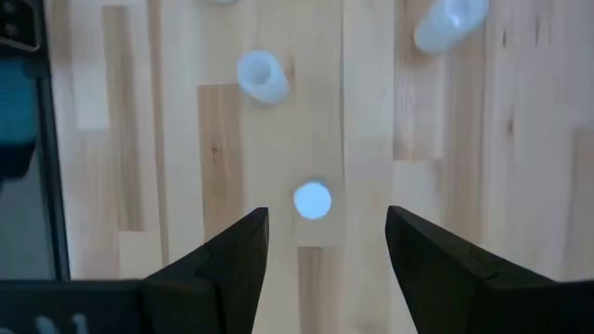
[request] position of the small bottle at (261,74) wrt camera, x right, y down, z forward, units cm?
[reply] [-2.8, -6.8, 21.7]
